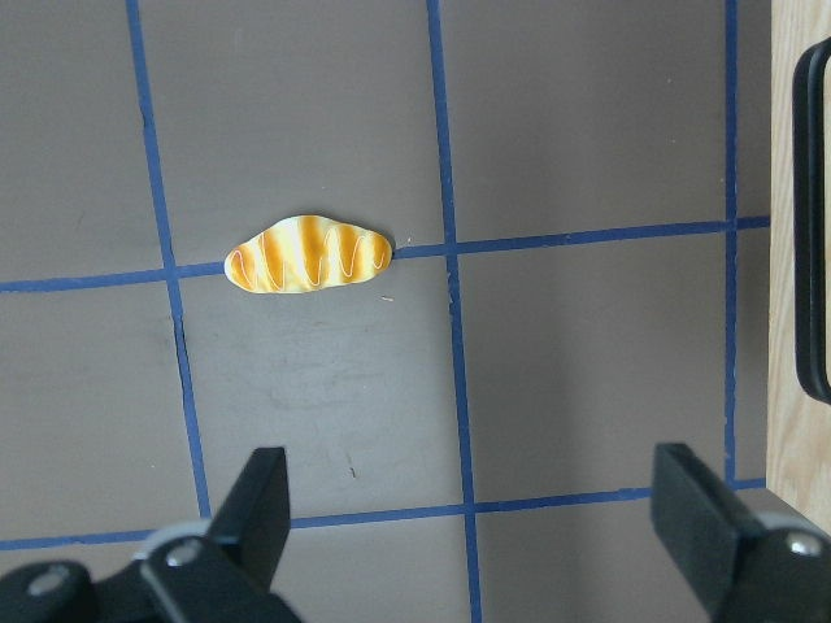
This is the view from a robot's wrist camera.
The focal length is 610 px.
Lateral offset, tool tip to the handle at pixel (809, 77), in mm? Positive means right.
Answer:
+185
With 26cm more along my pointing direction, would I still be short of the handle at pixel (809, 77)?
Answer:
No
